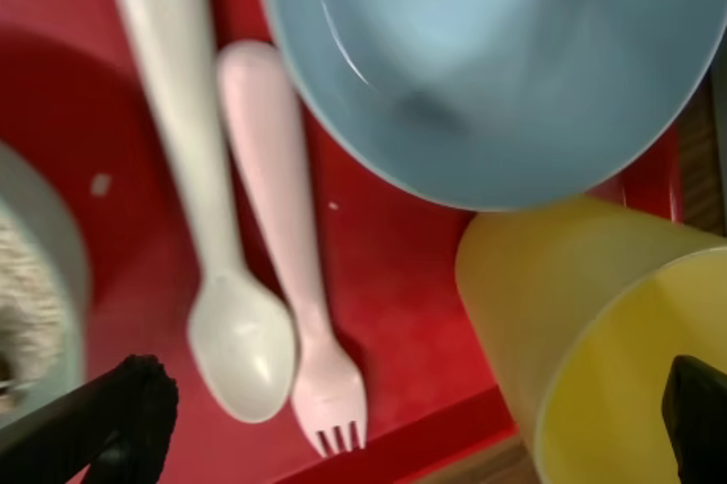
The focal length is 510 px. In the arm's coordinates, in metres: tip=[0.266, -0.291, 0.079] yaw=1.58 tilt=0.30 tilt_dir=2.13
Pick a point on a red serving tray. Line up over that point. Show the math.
Red serving tray: at (24, 65)
Where the gripper would land: (353, 225)
Error right in the image ≈ -0.087 m
Error up in the image ≈ 0.054 m
Image right, in the arm's axes = (cos(yaw), sin(yaw)) = (cos(1.58), sin(1.58)) = (-0.009, 1.000)
Image up, in the arm's axes = (-sin(yaw), cos(yaw)) = (-1.000, -0.009)
Move = error right × image right + error up × image up = -0.087 × (-0.009, 1.000) + 0.054 × (-1.000, -0.009) = (-0.053, -0.087) m
Goal = tip + move = (0.266, -0.291) + (-0.053, -0.087) = (0.213, -0.378) m
Distance to move = √((-0.053)² + (-0.087)²) = 0.102 m
Lined up to begin with (within 0.02 m)? 0.102 ≥ 0.02, so no
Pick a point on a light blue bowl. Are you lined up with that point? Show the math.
Light blue bowl: at (498, 38)
Where the gripper would land: (353, 225)
Error right in the image ≈ 0.048 m
Error up in the image ≈ 0.062 m
Image right, in the arm's axes = (cos(yaw), sin(yaw)) = (cos(1.58), sin(1.58)) = (-0.009, 1.000)
Image up, in the arm's axes = (-sin(yaw), cos(yaw)) = (-1.000, -0.009)
Move = error right × image right + error up × image up = 0.048 × (-0.009, 1.000) + 0.062 × (-1.000, -0.009) = (-0.062, 0.047) m
Goal = tip + move = (0.266, -0.291) + (-0.062, 0.047) = (0.204, -0.244) m
Distance to move = √((-0.062)² + 0.047²) = 0.078 m
Lined up (within 0.02 m)? 0.078 ≥ 0.02, so no
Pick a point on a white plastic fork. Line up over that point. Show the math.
White plastic fork: at (258, 95)
Where the gripper would land: (353, 225)
Error right in the image ≈ -0.028 m
Error up in the image ≈ 0.045 m
Image right, in the arm's axes = (cos(yaw), sin(yaw)) = (cos(1.58), sin(1.58)) = (-0.009, 1.000)
Image up, in the arm's axes = (-sin(yaw), cos(yaw)) = (-1.000, -0.009)
Move = error right × image right + error up × image up = -0.028 × (-0.009, 1.000) + 0.045 × (-1.000, -0.009) = (-0.045, -0.028) m
Goal = tip + move = (0.266, -0.291) + (-0.045, -0.028) = (0.221, -0.319) m
Distance to move = √((-0.045)² + (-0.028)²) = 0.053 m
Lined up to begin with (within 0.02 m)? 0.053 ≥ 0.02, so no
